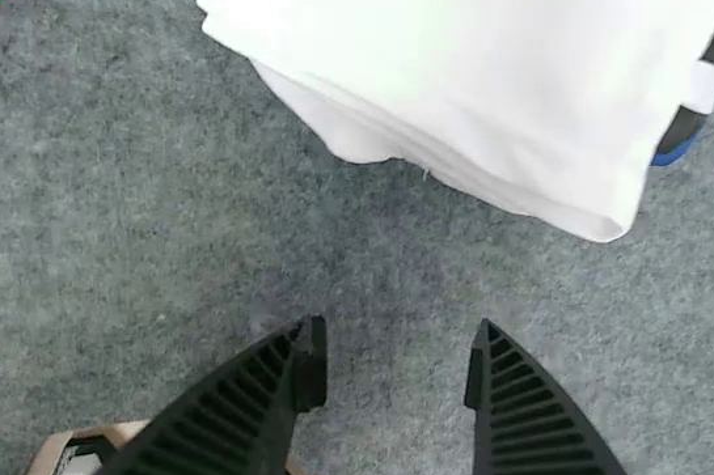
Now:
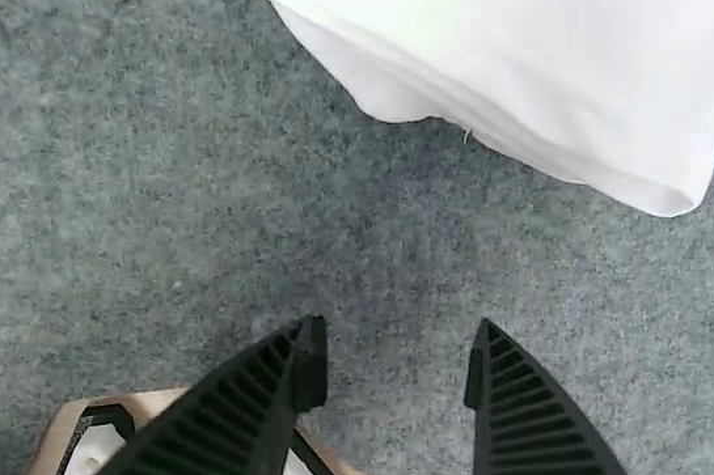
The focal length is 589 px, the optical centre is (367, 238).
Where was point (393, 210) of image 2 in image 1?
[364, 243]
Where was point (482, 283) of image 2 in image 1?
[448, 310]
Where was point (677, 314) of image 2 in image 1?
[630, 336]
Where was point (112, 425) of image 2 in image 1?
[95, 455]
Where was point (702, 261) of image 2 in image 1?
[648, 286]
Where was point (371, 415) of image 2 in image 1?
[347, 440]
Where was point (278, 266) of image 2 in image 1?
[257, 297]
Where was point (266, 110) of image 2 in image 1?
[245, 154]
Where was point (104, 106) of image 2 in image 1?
[93, 152]
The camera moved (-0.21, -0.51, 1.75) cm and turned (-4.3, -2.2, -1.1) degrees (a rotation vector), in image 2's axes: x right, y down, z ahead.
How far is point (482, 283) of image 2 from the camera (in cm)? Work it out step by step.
Match in image 1: (448, 310)
Lens distortion: small
Without the rotation = (448, 310) rotated by (4.3, 2.2, 1.1) degrees = (470, 268)
Disparity in y = 268 − 283 = -15 px
Pixels from centre = 268 − 238 = 30 px
Depth = (focal length × move down − pixels from centre × move ahead) ÷ disparity = (589 × (-0.51) − 30 × 1.75) ÷ (-15) = (-300.39 − 52.5) ÷ (-15) = -352.89 ÷ (-15) = 23.5 cm
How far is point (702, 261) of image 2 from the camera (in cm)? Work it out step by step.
Match in image 1: (648, 286)
Lens distortion: small
Without the rotation = (648, 286) rotated by (4.3, 2.2, 1.1) degrees = (675, 248)
Disparity in x = 675 − 702 = -27 px
Pixels from centre = 675 − 367 = 308 px
Depth = (focal length × move right − pixels from centre × move ahead) ÷ disparity = (589 × (-0.21) − 308 × 1.75) ÷ (-27) = (-123.69 − 539) ÷ (-27) = -662.69 ÷ (-27) = 24.5 cm
